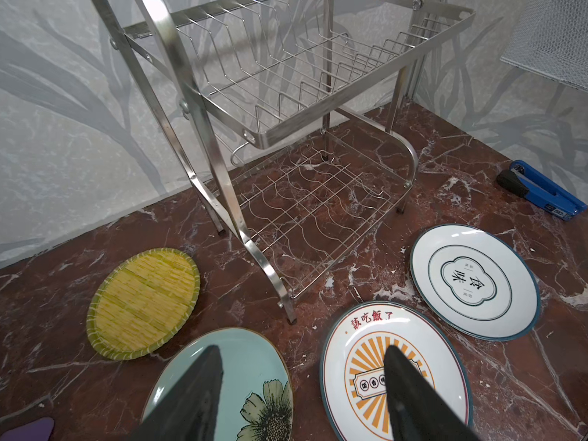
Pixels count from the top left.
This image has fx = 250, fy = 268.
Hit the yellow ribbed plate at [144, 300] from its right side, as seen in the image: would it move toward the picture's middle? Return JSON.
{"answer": "no"}
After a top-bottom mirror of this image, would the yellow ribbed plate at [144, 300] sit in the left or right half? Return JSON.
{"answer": "left"}
